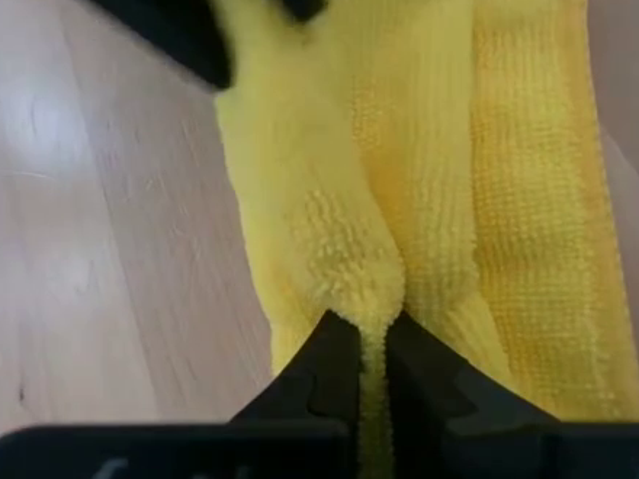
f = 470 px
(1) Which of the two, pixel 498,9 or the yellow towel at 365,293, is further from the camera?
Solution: Pixel 498,9
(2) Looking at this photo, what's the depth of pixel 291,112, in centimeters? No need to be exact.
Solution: 11 centimeters
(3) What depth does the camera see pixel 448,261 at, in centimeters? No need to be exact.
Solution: 10 centimeters
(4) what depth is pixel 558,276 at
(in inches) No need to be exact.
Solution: 4 inches
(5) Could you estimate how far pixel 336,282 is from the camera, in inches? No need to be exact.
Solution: 4 inches
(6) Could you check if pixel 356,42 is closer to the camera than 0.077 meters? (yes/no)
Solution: No
